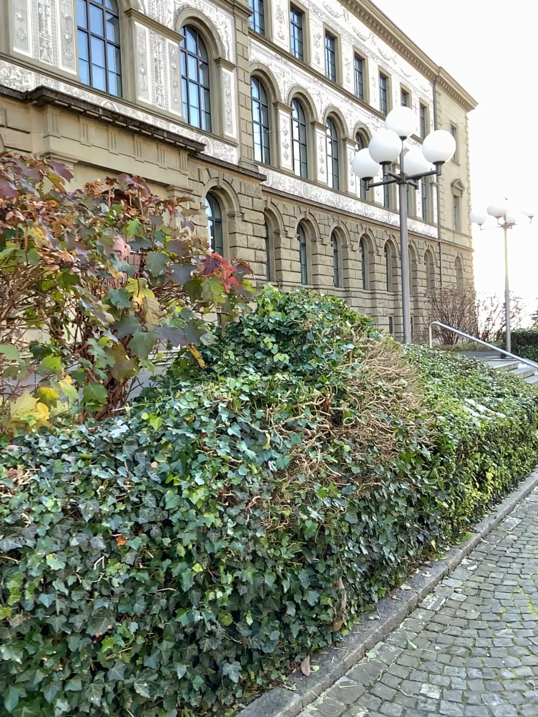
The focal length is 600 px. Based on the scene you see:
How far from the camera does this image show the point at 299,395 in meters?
3.16

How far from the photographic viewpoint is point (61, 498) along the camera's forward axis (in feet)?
6.74

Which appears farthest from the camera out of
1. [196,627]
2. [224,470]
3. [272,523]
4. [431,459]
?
[431,459]

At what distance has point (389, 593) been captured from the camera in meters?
3.72

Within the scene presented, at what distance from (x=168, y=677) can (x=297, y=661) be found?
0.91m

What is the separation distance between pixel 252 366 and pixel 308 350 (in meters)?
0.51

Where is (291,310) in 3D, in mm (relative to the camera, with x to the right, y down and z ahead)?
(160, -269, 4031)

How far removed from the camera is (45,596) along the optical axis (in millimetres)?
1857

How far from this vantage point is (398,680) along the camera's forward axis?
2.88 m

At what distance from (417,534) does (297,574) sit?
1.47 metres

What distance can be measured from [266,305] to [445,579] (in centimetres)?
220

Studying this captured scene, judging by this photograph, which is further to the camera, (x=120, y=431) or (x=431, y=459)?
(x=431, y=459)

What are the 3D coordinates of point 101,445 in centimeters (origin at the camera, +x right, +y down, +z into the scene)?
(-67, 38, 238)

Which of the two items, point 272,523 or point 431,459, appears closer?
point 272,523

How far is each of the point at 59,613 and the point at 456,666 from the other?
2.09 metres

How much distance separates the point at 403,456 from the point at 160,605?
215 cm

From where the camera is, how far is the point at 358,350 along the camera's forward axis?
4.04 meters

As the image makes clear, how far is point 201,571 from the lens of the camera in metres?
2.43

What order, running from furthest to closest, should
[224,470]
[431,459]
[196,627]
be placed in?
1. [431,459]
2. [224,470]
3. [196,627]

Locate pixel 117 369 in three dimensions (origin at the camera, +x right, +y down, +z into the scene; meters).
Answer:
(-0.73, 0.09, 2.90)

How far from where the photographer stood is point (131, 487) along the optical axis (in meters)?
2.32

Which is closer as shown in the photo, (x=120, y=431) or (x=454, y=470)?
(x=120, y=431)

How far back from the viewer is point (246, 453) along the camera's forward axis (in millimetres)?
2750
